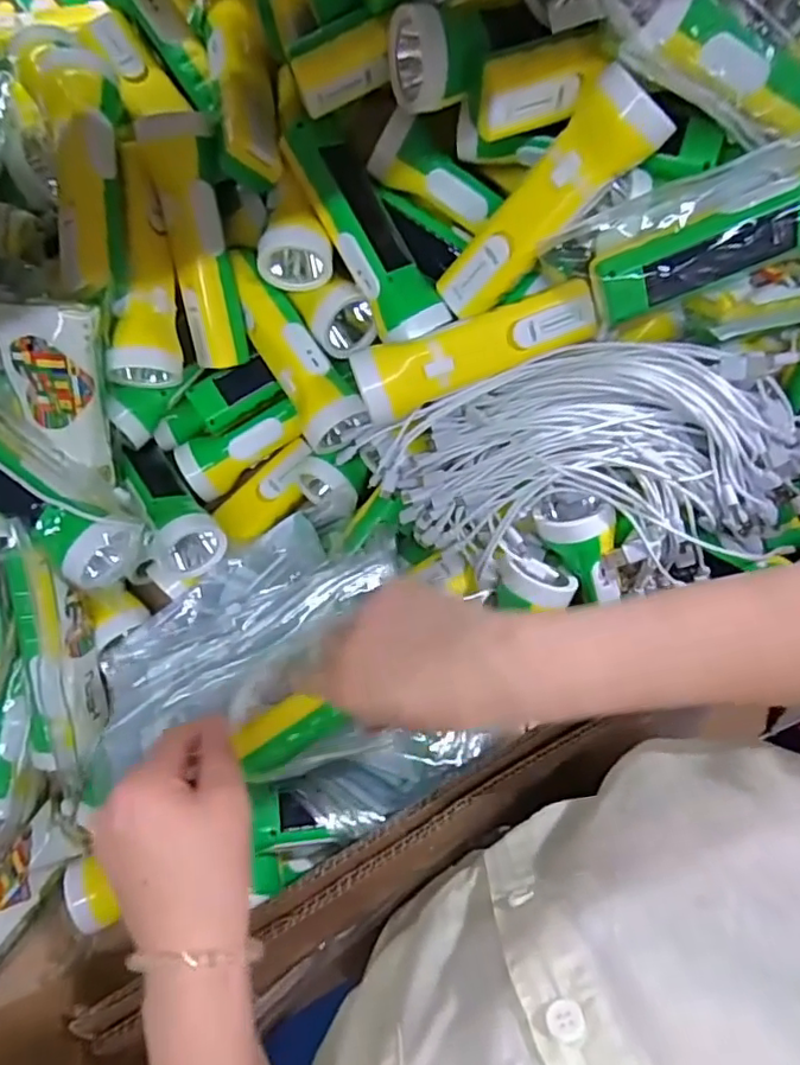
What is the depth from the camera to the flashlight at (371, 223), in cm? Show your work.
Edge pixels: (306, 121), (421, 337)
Real span parallel to the image plane ≈ 17.9 cm
Span in the image = √((421 - 306)² + (337 - 121)²) = 245 px
Focal length ≈ 660 px
Depth = focal length × real span / span in the image = 660 × 17.9 / 245 = 48.2 cm
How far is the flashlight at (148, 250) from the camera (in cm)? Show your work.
Edge pixels: (132, 140), (117, 384)
Real span parallel to the image plane ≈ 17.5 cm
Span in the image = √((132 - 117)² + (384 - 140)²) = 244 px
Depth = focal length × real span / span in the image = 660 × 17.5 / 244 = 47.3 cm
